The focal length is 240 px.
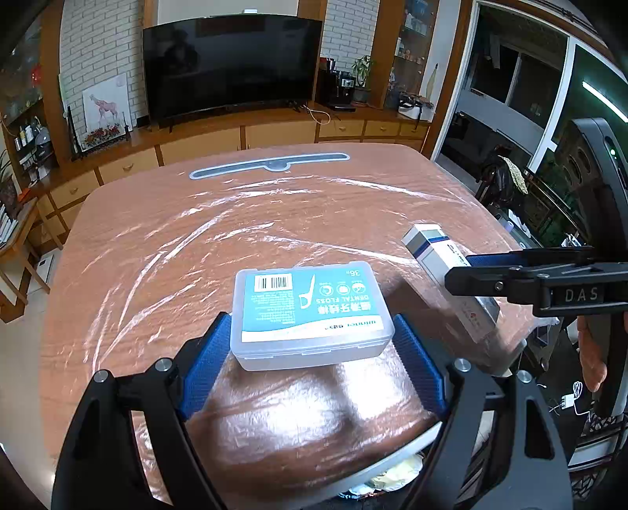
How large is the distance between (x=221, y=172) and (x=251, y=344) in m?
0.297

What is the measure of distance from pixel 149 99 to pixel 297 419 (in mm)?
1721

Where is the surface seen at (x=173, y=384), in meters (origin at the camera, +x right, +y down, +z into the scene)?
(-0.045, 0.042, 0.062)

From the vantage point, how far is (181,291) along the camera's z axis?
0.624 ft

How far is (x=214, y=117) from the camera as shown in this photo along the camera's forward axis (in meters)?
1.394

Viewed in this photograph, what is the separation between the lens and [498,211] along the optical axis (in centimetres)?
94.4

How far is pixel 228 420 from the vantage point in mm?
128

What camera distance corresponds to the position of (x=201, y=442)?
0.372 ft

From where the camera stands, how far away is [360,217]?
0.286 meters

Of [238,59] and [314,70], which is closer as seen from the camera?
[238,59]

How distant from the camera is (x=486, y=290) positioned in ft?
0.369

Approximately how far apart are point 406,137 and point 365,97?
0.578m

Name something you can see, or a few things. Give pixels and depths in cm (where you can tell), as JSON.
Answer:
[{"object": "film-covered wooden desk", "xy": [236, 220]}, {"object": "white-rimmed bin", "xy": [397, 467]}, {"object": "teal label", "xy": [310, 310], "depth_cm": 11.4}]

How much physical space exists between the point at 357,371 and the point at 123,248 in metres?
0.268

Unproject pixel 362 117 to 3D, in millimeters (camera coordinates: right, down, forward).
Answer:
(422, -1144, 1714)

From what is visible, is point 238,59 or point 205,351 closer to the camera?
point 205,351

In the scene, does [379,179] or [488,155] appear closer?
[379,179]

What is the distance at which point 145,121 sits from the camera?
1288 millimetres
